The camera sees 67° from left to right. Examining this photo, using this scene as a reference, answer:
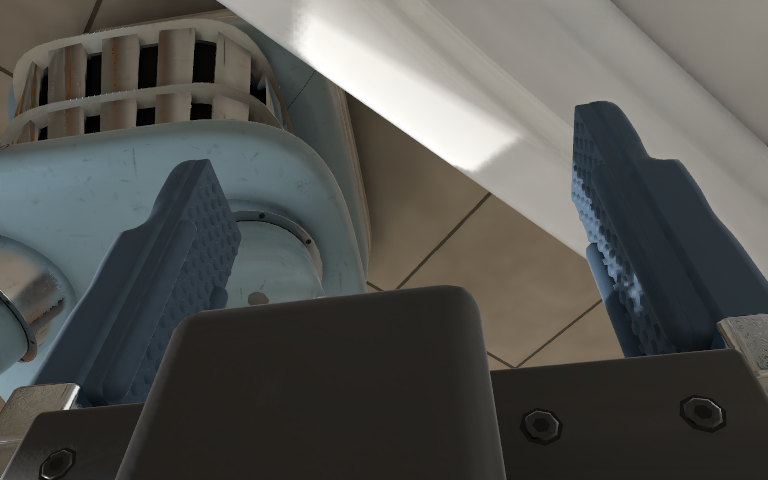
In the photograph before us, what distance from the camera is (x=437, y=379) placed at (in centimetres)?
4.8

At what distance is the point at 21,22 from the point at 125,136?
1.502ft

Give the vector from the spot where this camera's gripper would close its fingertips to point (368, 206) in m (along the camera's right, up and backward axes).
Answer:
(-0.030, 0.041, -0.853)

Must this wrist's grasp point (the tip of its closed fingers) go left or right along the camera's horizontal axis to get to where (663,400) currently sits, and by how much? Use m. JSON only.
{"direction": "right", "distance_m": 0.030}

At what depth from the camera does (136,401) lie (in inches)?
4.23

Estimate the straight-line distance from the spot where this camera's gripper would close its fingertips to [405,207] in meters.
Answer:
0.853

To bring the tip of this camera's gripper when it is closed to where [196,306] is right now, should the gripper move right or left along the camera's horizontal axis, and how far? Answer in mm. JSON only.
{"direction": "left", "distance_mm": 47}

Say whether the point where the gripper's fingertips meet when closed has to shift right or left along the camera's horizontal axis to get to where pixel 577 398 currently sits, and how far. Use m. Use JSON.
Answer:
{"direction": "right", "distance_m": 0.021}

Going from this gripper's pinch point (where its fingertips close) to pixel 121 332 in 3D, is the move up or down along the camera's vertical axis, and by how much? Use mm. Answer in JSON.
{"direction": "down", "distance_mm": 34}

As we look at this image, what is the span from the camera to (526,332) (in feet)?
3.825

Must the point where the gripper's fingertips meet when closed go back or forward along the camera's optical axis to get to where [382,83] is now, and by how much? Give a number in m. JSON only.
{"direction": "forward", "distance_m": 0.209}

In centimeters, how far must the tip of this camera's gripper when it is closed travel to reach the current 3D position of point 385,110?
23.0

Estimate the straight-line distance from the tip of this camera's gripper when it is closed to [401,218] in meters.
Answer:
0.865

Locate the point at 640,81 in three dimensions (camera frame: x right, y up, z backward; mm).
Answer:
(304, 188, -682)

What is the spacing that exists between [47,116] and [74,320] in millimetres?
686

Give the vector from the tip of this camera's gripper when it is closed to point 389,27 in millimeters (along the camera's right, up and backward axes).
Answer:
(1, 110, -189)

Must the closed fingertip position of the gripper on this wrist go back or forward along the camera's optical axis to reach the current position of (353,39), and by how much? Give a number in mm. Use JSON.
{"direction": "forward", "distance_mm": 194}

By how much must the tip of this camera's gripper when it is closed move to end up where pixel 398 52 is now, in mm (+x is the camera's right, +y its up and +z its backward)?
(6, 98, -197)

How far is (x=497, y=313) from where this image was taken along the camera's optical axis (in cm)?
114.0

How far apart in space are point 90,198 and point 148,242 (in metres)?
0.515
